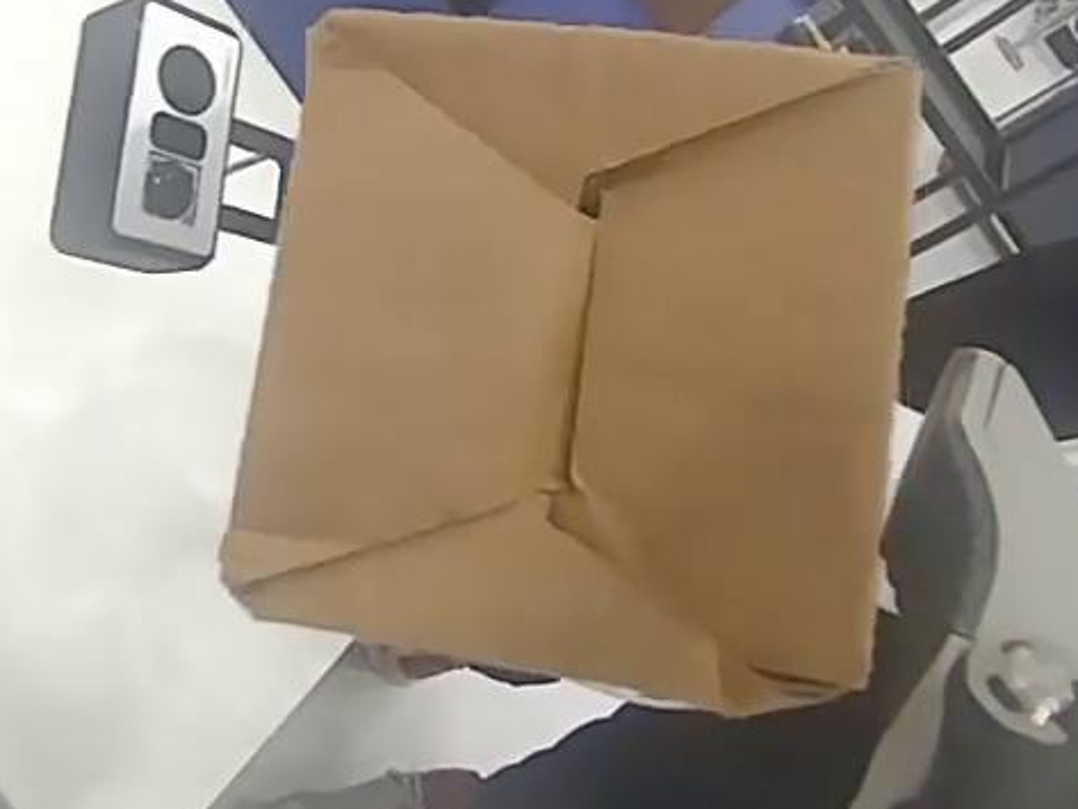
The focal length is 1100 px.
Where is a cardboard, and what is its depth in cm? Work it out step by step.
Pixel: (589, 301)
Edges: (538, 671), (607, 30)
Apparent size = sqrt((607 - 538)**2 + (671 - 30)**2) = 645 px
True size ~ 8.5 cm
Distance from the camera = focal length * true size / apparent size = 1100 * 8.5 / 645 = 14.5 cm
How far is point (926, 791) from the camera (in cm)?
7.3
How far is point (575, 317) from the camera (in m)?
0.148
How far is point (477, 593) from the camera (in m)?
0.142
